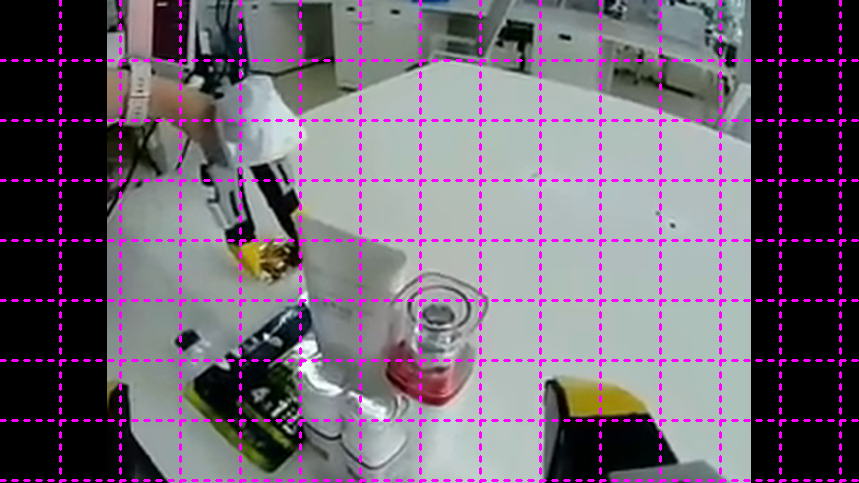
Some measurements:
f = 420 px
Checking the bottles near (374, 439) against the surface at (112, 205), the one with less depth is the bottles near (374, 439).
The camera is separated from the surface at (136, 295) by 37.1cm.
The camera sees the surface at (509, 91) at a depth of 96.6cm.
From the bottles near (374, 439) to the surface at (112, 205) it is 55.2cm.
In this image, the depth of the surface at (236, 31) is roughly 315.3cm.
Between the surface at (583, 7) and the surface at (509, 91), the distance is 305.6cm.
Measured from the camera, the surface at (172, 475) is 23.3cm away.
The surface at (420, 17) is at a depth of 242.8cm.
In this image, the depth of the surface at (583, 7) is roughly 319.4cm.
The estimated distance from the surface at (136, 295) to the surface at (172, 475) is 22.3cm.
